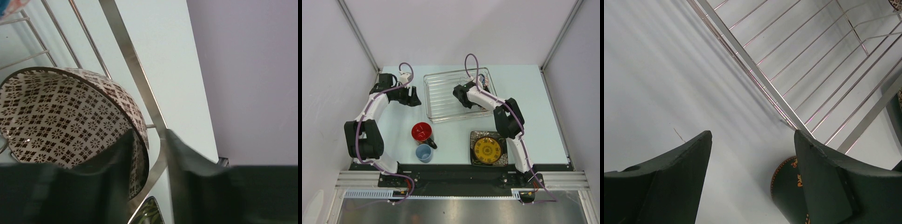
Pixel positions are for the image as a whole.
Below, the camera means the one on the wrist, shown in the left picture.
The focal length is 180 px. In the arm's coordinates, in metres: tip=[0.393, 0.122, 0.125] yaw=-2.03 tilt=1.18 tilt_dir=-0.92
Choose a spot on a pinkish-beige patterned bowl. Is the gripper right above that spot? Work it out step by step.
Pinkish-beige patterned bowl: at (60, 112)
Going straight down, the gripper lands at: (82, 130)
Offset right in the picture ≈ -0.048 m
Offset up in the picture ≈ 0.016 m
Picture right, in the arm's axes = (cos(yaw), sin(yaw)) = (cos(-2.03), sin(-2.03)) = (-0.443, -0.896)
Picture up, in the arm's axes = (-sin(yaw), cos(yaw)) = (0.896, -0.443)
Move = offset right × picture right + offset up × picture up = -0.048 × (-0.443, -0.896) + 0.016 × (0.896, -0.443) = (0.036, 0.036) m
New position = tip + move = (0.393, 0.122) + (0.036, 0.036) = (0.429, 0.158) m
Distance to move = √(0.036² + 0.036²) = 0.051 m
Lined up (within 0.02 m)? 0.051 ≥ 0.02, so no
